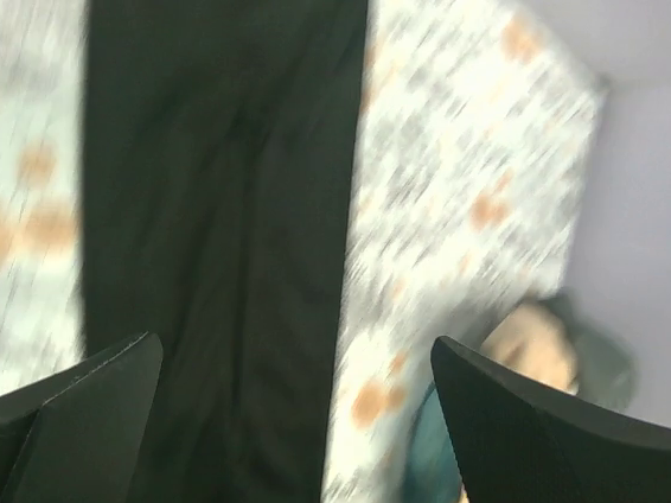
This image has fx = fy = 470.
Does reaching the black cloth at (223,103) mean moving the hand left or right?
left
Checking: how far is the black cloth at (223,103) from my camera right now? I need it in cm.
33.5
